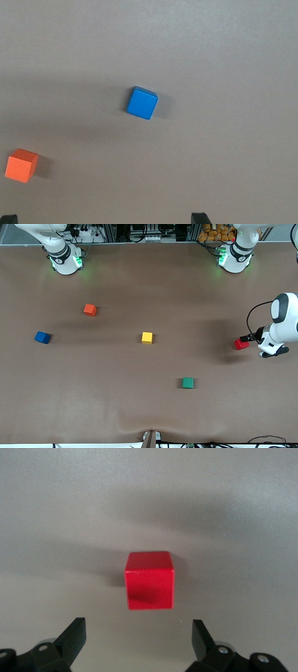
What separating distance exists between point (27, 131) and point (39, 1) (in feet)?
0.908

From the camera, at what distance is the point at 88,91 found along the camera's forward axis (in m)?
0.616

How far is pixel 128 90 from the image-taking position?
2.033ft

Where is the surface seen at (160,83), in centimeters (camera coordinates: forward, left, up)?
(62.0, -2.3, 6.1)

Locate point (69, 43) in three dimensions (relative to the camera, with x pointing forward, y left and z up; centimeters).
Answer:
(59.1, 16.3, 14.1)

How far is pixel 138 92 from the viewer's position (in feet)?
1.886

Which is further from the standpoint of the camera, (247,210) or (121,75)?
(247,210)

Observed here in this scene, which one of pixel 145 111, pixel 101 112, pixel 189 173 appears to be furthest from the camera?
pixel 189 173

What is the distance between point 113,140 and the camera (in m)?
0.644

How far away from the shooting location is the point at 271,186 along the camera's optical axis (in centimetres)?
68.6

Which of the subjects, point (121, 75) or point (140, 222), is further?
point (140, 222)

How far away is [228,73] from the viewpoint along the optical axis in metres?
0.622

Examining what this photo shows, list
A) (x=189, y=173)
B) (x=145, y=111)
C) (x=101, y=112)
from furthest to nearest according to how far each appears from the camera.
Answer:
(x=189, y=173) → (x=101, y=112) → (x=145, y=111)

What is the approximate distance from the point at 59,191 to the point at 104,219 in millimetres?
128

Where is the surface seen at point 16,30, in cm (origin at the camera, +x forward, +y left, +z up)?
(57.9, 27.3, 16.7)

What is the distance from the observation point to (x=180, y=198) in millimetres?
684

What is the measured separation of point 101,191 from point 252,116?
373mm

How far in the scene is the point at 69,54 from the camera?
1.956 ft

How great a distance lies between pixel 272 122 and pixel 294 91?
0.077 m

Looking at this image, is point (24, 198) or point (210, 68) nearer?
point (210, 68)

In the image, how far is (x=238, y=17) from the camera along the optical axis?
0.597 m

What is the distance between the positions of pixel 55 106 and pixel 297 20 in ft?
1.721

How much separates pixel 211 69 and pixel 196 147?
0.170 m
